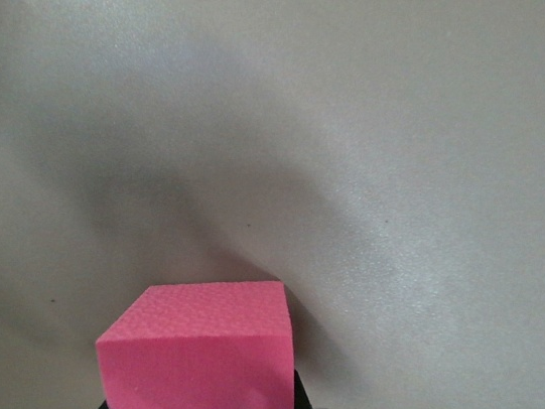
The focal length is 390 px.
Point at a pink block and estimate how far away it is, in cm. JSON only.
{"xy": [196, 360], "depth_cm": 11.0}
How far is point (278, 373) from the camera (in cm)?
11.0
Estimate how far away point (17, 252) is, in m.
0.184
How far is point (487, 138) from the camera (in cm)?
15.6
